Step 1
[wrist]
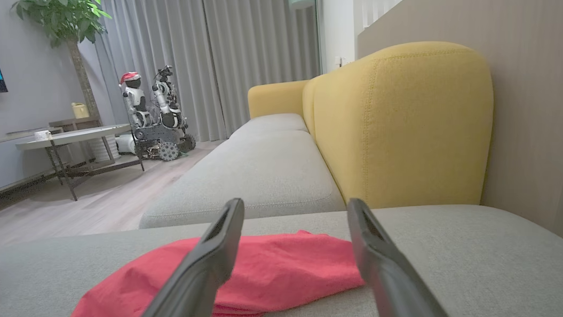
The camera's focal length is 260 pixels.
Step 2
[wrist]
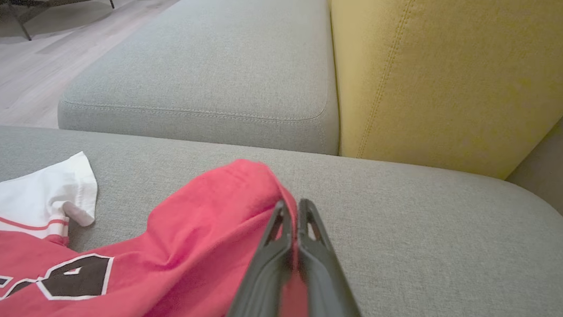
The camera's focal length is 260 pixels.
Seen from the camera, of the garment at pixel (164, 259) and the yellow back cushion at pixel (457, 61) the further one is the yellow back cushion.
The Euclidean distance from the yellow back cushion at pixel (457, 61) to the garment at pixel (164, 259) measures 0.4 m.
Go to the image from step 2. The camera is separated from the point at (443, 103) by 0.4 m.
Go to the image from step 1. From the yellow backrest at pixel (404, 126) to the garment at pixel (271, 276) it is 0.4 m.
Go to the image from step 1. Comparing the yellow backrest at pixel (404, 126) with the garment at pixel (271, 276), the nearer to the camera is the garment.
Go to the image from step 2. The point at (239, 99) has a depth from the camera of 0.5 m.
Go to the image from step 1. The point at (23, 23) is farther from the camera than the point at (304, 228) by 2.2 m.
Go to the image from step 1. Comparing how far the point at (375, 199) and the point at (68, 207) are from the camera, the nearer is the point at (375, 199).
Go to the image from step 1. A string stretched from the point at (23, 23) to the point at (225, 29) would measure 2.1 m.
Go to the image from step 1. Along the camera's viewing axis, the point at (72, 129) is 2.7 m out.
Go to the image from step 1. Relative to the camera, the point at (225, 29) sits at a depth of 3.6 m.
